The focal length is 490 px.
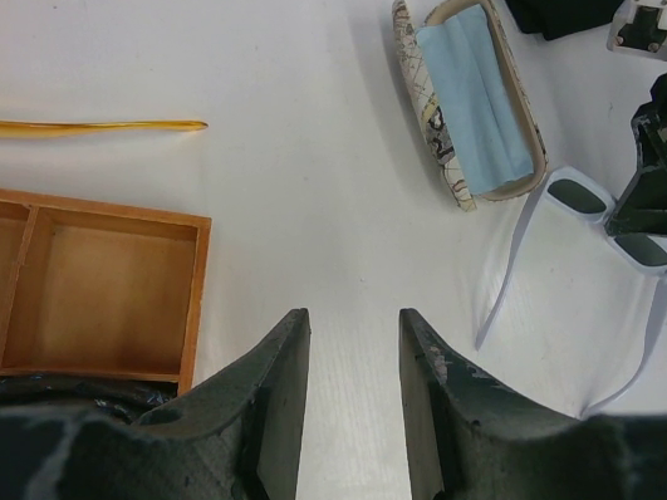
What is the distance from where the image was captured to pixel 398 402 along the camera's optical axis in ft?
1.106

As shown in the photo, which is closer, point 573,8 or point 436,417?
point 436,417

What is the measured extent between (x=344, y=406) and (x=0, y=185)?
0.248m

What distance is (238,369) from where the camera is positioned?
0.097 m

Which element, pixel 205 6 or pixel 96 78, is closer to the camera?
pixel 96 78

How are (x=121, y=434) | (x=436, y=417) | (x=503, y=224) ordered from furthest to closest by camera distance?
(x=503, y=224) > (x=436, y=417) > (x=121, y=434)

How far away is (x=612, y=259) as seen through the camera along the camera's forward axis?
0.412m

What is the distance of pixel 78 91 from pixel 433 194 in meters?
0.250

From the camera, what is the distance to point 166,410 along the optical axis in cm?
7.7

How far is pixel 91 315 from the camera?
0.292 meters

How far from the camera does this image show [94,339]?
290mm

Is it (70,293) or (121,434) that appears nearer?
(121,434)

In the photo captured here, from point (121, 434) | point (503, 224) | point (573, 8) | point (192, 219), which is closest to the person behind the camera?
point (121, 434)

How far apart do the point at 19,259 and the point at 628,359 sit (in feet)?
1.448

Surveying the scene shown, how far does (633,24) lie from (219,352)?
31.4 centimetres

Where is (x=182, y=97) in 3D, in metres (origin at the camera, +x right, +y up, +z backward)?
(-0.100, 0.101, -0.331)

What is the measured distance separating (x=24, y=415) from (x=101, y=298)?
284 millimetres

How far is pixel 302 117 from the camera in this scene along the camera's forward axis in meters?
0.352

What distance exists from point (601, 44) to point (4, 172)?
49.5 cm

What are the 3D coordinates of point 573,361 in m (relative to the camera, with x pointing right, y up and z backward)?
(0.194, -0.090, -0.383)

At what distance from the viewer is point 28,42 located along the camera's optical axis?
0.309 meters

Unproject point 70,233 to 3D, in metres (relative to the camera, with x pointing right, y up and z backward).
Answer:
(-0.155, 0.010, -0.296)

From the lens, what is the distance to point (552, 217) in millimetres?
400
